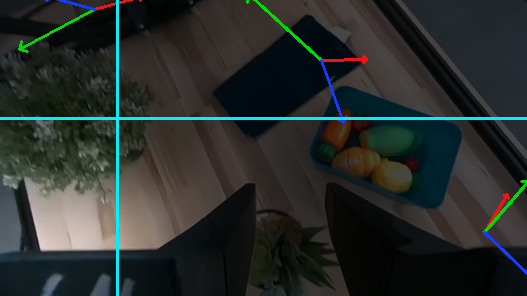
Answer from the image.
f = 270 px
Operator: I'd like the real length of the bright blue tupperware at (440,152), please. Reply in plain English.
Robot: At full length, the bright blue tupperware at (440,152) measures close to 19.0cm.
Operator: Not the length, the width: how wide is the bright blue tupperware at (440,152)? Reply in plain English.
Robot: For the bright blue tupperware at (440,152), the width is 13.0cm.
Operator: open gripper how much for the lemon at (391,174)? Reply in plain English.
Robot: For the lemon at (391,174), the width is 5.3cm.
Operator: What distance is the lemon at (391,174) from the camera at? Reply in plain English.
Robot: The lemon at (391,174) has a depth from the camera of 37.6cm.
